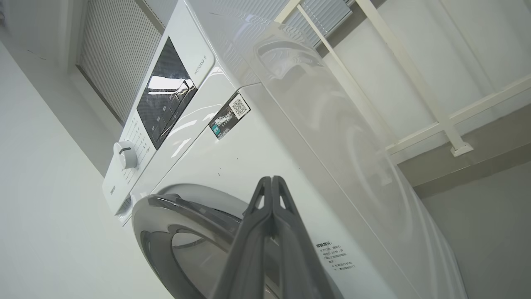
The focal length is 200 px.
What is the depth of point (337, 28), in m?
0.820
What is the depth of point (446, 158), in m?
0.792
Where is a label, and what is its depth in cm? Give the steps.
Position in the image: (235, 109)
Edge pixels: (221, 108), (236, 124)
Span in the image = √((236 − 221)² + (124 − 108)²) = 22 px
Physical span ≈ 2.5 cm
Depth = focal length × physical span ÷ span in the image = 200 × 2.5 ÷ 22 = 22.7 cm
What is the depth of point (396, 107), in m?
0.843
